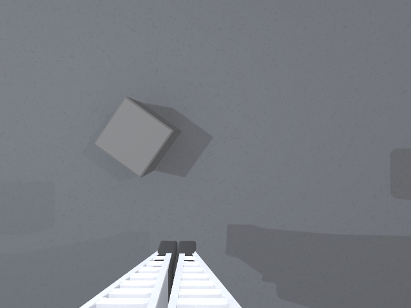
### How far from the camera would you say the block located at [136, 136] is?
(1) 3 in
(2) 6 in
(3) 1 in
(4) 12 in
2

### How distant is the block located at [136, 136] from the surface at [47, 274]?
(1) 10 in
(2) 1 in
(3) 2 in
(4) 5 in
4

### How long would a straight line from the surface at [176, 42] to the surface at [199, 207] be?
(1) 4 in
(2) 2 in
1

